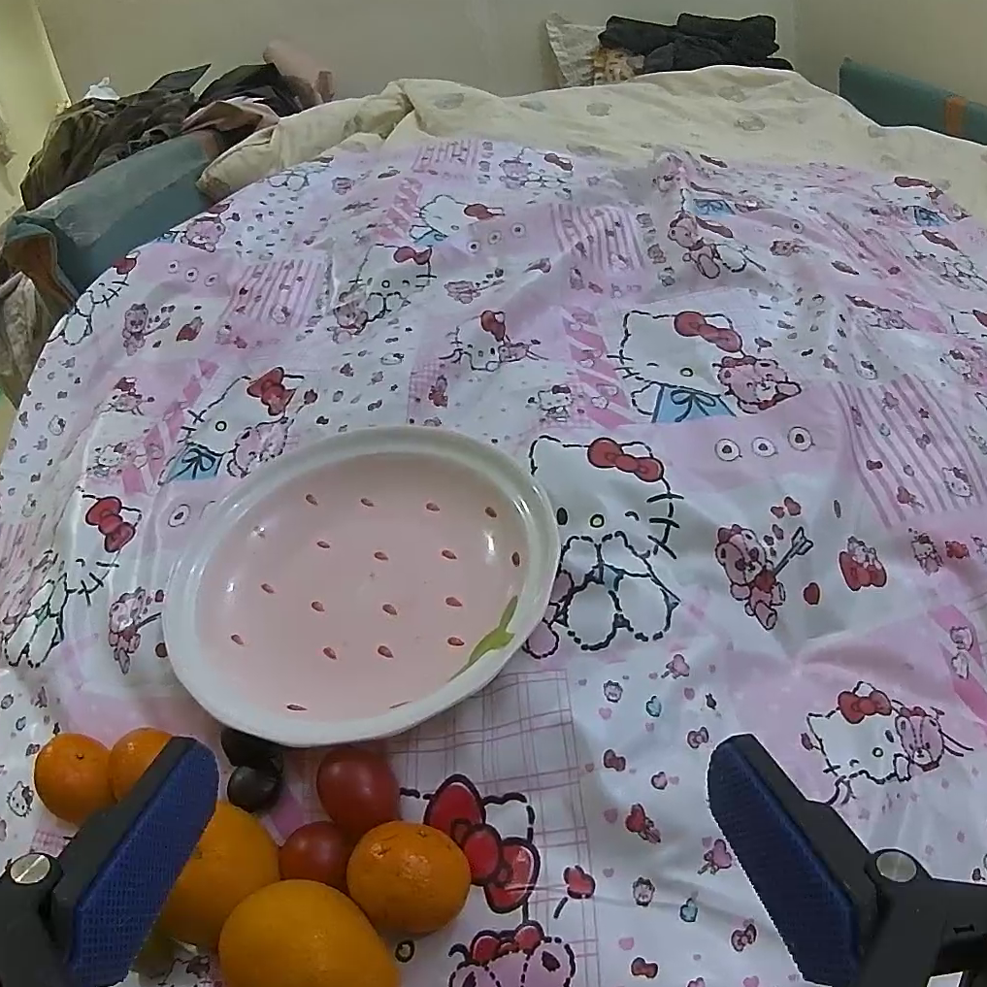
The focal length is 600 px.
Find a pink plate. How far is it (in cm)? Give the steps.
Location: (376, 572)
Endpoints: (171, 661), (551, 510)
Size in the image = √((551 - 171)² + (661 - 510)²) = 409 px
Actual size ≈ 19.6 cm
Depth = focal length × actual size / size in the image = 600 × 19.6 / 409 = 28.8 cm
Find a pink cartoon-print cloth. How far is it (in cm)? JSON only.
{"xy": [876, 515], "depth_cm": 26.4}
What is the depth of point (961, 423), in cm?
26.8
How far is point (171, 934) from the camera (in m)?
0.179
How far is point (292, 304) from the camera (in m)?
0.515
